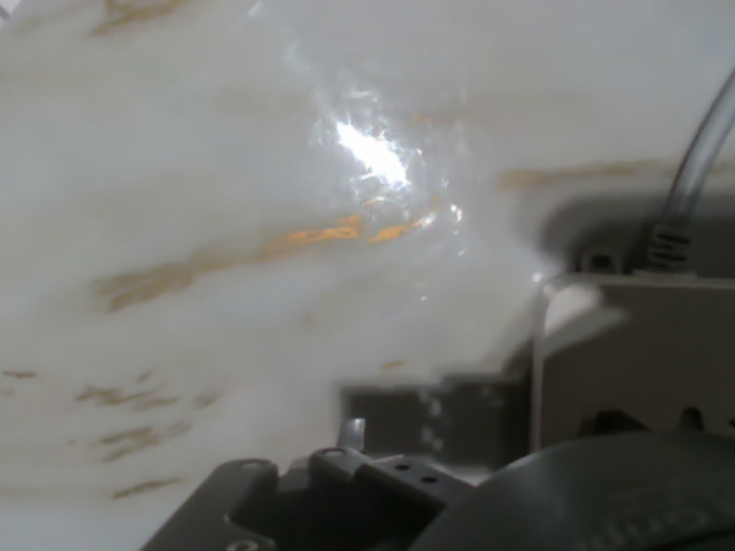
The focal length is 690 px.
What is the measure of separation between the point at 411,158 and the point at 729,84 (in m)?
0.103

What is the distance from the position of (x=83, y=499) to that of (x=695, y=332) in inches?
8.89

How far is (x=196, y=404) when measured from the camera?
257 millimetres

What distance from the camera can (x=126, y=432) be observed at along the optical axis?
0.261m

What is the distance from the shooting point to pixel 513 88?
23.0 cm

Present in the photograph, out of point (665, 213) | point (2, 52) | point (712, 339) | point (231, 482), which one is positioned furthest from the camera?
point (2, 52)

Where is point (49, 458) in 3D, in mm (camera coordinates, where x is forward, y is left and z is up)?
(266, 122, -70)

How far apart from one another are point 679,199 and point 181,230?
0.170 metres

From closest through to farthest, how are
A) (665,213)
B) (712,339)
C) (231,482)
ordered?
(231,482), (712,339), (665,213)

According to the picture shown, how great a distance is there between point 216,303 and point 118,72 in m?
0.089

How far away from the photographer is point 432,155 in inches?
9.28

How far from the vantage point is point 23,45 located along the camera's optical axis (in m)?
0.249

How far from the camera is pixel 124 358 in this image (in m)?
0.258

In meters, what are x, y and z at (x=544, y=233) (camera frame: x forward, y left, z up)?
(0.234, -0.060, 0.014)

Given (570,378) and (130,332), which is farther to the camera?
(130,332)

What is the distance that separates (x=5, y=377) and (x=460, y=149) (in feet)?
0.623

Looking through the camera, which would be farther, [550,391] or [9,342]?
[9,342]

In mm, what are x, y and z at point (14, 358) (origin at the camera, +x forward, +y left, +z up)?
(263, 134, -32)

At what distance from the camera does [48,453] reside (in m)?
0.266

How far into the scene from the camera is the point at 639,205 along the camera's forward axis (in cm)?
23.0

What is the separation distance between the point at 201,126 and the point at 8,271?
0.092 meters

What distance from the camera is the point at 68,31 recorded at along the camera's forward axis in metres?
0.246

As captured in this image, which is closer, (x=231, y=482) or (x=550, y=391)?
(x=231, y=482)
